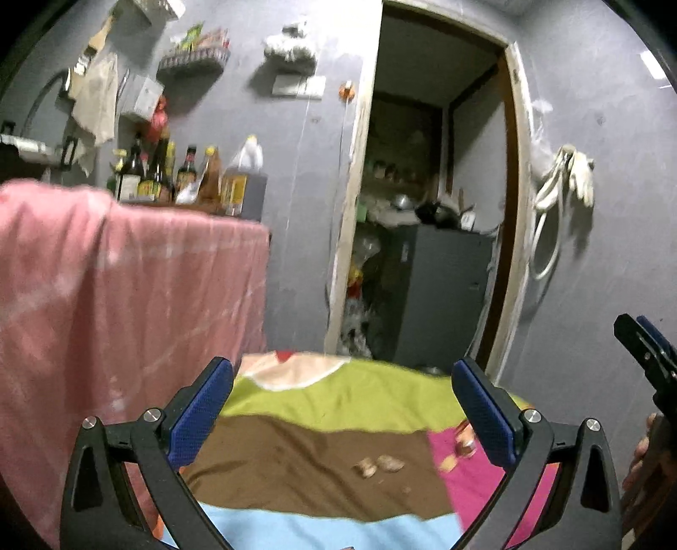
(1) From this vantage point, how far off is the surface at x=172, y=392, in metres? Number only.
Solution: 0.23
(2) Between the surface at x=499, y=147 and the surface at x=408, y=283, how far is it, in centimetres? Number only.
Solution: 101
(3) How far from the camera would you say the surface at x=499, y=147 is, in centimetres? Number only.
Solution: 115
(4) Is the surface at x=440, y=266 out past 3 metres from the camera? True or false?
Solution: false
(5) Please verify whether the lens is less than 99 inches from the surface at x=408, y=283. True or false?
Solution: true
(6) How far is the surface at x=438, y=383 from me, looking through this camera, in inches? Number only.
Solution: 16
